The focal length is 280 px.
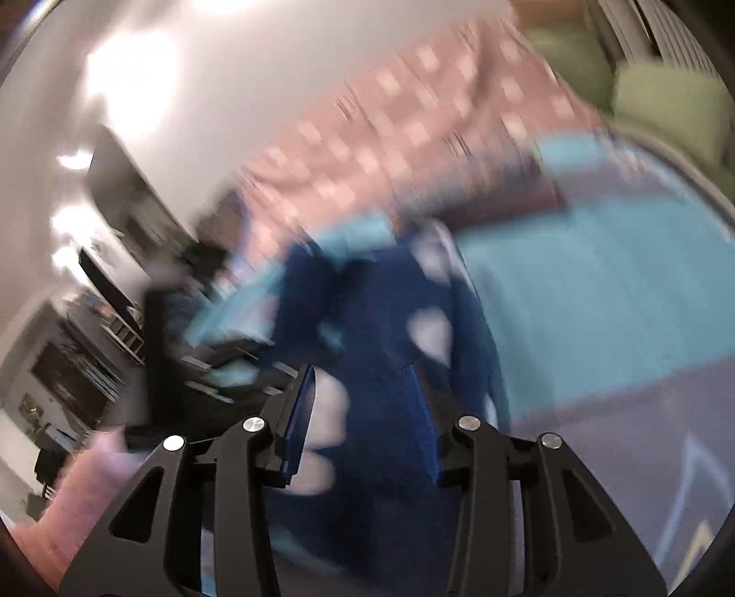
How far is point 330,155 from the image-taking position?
1.022 m

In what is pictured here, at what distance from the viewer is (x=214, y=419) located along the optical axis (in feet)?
0.381

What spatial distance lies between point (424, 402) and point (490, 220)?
293 millimetres

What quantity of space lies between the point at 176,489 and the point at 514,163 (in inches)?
15.23

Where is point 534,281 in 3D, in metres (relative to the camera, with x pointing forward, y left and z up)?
(0.214, -0.149, 0.016)

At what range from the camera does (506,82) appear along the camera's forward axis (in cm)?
66.3

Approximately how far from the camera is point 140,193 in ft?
8.975

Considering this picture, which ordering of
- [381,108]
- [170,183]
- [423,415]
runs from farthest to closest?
[170,183] > [381,108] > [423,415]

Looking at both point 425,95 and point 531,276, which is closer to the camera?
point 531,276

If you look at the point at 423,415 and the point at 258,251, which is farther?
the point at 258,251

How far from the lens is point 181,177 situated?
4.764ft

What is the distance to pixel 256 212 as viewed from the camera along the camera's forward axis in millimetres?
1228

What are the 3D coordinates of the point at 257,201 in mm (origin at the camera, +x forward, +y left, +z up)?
(1219, 505, 465)

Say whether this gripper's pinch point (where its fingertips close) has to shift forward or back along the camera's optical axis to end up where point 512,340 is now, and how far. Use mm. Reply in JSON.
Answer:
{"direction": "forward", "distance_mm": 59}

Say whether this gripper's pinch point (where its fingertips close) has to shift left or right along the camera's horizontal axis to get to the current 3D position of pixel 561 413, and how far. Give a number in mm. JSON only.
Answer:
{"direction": "right", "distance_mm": 119}

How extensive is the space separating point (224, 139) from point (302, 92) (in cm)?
53.2

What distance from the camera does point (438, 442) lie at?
71 mm

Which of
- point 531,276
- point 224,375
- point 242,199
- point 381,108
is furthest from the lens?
point 242,199

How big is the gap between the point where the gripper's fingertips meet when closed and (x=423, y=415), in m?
0.048

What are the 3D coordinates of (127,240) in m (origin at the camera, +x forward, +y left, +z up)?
(2.777, 3.187, 0.791)

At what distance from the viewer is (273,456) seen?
0.219ft

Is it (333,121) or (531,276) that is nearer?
(531,276)

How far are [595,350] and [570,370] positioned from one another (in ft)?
0.083

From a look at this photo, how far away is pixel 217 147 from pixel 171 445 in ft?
5.556

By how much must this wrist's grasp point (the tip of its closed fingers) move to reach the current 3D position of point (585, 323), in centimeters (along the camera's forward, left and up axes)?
(3.1, -16.2, 1.9)

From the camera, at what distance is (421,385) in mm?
98

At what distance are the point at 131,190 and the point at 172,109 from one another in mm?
2532
